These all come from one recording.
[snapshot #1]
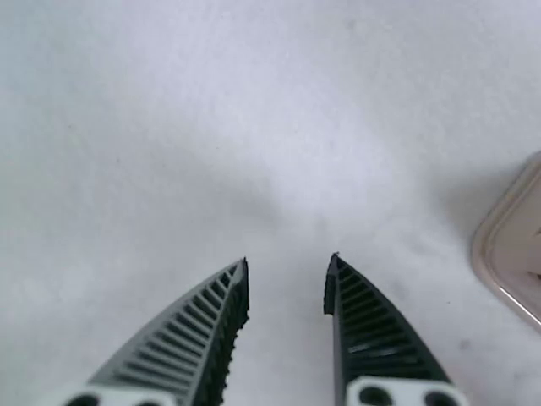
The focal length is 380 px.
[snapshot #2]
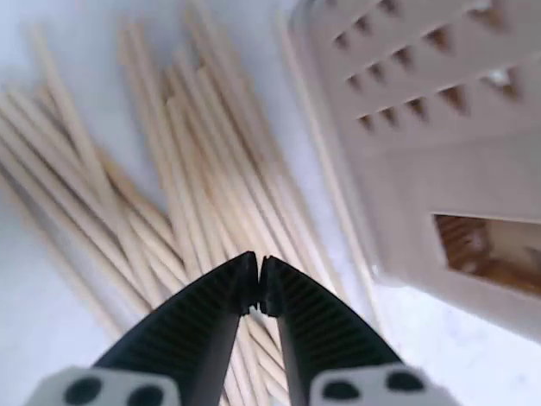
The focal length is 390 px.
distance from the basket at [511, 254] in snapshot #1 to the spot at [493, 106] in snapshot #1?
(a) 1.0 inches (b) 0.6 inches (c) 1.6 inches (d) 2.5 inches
(d) 2.5 inches

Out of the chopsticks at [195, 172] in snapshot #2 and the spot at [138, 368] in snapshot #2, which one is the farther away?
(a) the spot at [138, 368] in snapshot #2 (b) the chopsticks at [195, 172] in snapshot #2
(b) the chopsticks at [195, 172] in snapshot #2

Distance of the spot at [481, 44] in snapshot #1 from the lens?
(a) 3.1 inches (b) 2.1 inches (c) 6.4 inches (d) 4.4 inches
(c) 6.4 inches

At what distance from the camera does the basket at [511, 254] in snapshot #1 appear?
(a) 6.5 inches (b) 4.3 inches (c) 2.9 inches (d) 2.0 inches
(a) 6.5 inches

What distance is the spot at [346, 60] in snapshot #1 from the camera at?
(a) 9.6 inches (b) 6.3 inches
(b) 6.3 inches

